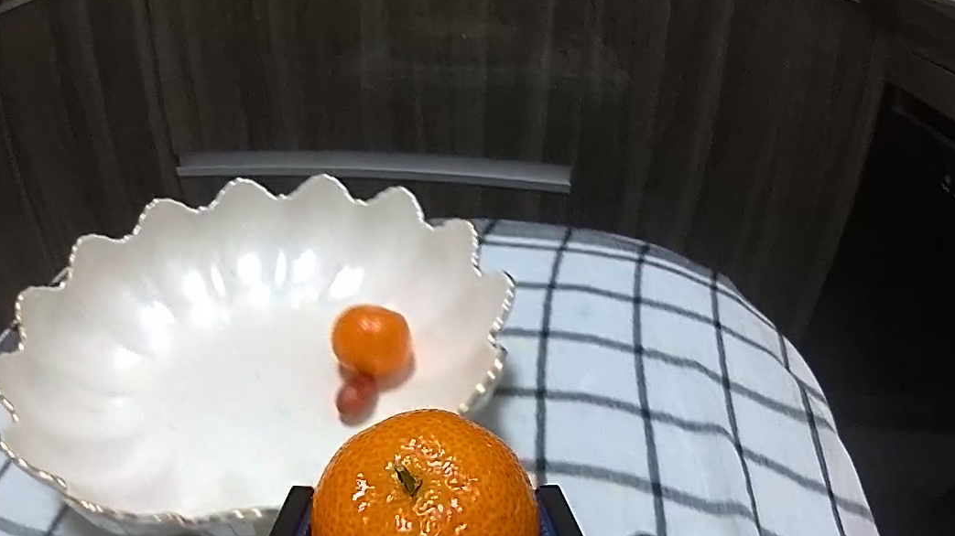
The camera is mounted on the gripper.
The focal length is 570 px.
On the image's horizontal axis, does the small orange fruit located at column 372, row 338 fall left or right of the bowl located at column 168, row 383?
Right

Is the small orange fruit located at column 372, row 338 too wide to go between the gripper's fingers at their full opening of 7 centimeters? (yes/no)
No

